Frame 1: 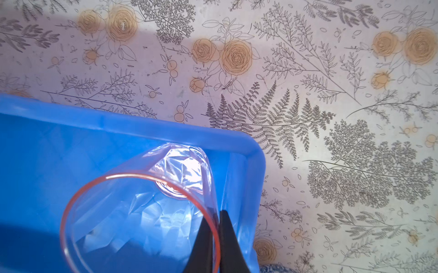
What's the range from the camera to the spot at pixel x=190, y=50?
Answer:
From the viewpoint of this photo, the spot at pixel x=190, y=50 is 0.191 m away.
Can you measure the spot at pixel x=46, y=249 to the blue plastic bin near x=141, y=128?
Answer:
The distance of the spot at pixel x=46, y=249 from the blue plastic bin near x=141, y=128 is about 0.263 m.
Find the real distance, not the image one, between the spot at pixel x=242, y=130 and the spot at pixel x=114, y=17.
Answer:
As the crow flies, the spot at pixel x=242, y=130 to the spot at pixel x=114, y=17 is 0.207 m.
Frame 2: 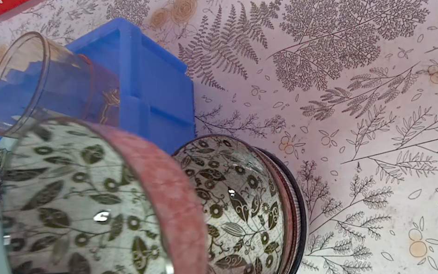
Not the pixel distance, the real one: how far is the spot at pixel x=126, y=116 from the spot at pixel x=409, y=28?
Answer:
Measured point to point, the spot at pixel x=126, y=116 and the spot at pixel x=409, y=28 are 0.251 m apart.
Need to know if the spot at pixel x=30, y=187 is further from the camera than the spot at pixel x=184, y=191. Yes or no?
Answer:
yes
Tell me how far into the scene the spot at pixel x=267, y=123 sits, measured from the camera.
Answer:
From where the picture was taken, the spot at pixel x=267, y=123 is about 0.315 m away.
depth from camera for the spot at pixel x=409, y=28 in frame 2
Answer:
The spot at pixel x=409, y=28 in frame 2 appears at a camera distance of 0.248 m.
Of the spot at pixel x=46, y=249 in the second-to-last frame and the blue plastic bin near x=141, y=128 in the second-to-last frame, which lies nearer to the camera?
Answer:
Of the spot at pixel x=46, y=249 in the second-to-last frame and the blue plastic bin near x=141, y=128 in the second-to-last frame, the camera is closer to the blue plastic bin near x=141, y=128 in the second-to-last frame.
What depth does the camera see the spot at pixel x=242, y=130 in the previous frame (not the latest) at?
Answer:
The spot at pixel x=242, y=130 in the previous frame (not the latest) sits 0.195 m from the camera.
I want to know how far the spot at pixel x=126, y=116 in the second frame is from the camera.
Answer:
The spot at pixel x=126, y=116 in the second frame appears at a camera distance of 0.281 m.
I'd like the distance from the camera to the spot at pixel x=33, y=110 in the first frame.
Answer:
The camera is separated from the spot at pixel x=33, y=110 in the first frame by 0.101 m.
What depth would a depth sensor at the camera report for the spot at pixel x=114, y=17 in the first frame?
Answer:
Looking through the camera, the spot at pixel x=114, y=17 in the first frame is about 0.191 m away.
